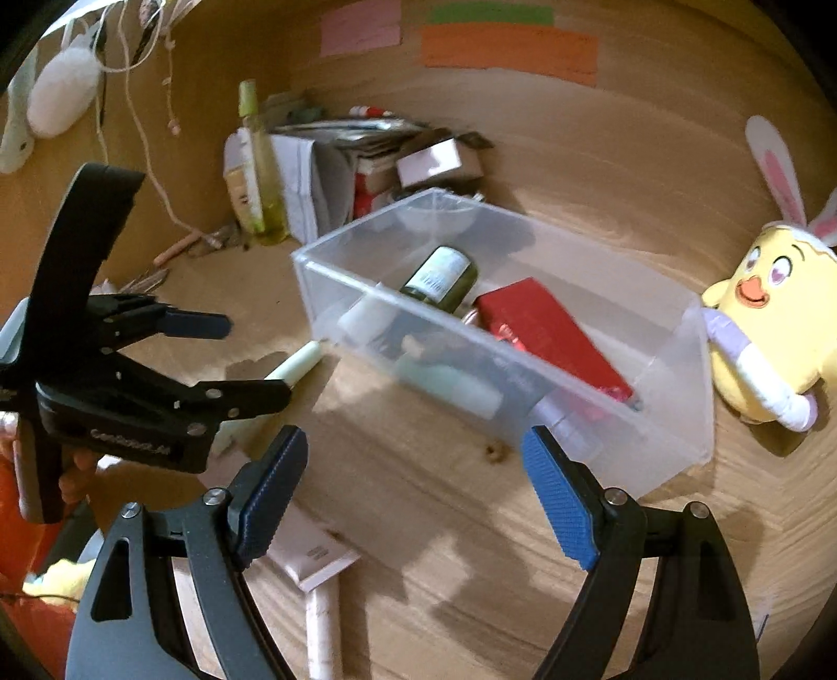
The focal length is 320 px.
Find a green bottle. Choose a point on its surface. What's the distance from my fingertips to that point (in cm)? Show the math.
Where the fingertips would meet: pixel (415, 436), depth ≈ 12.9 cm
Green bottle: pixel (445, 277), depth ≈ 21.7 cm
Forward = object depth − fingertip depth = 21.7 − 12.9 = 8.8 cm
Right of the fingertips ≈ 2.2 cm
Down from the fingertips ≈ -8.4 cm
Distance = √(forward² + right² + down²) = √(8.8² + 2.2² + (-8.4)²) = 12.4 cm
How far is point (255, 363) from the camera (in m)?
0.23
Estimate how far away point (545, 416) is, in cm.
14.3
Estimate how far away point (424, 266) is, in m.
0.23
